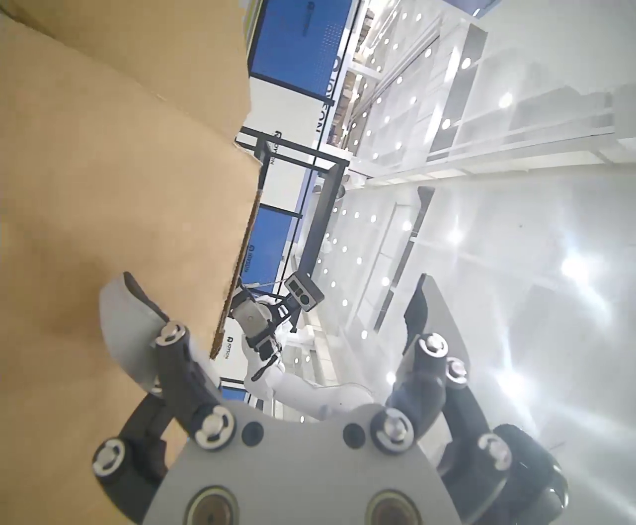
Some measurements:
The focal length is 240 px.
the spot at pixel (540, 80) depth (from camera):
2.9m
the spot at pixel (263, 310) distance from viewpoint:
0.4m
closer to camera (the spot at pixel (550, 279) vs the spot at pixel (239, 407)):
the spot at pixel (239, 407)
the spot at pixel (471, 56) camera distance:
3.8m
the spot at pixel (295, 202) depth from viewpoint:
3.1m
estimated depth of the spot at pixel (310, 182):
3.0m
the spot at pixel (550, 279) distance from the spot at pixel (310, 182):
3.6m
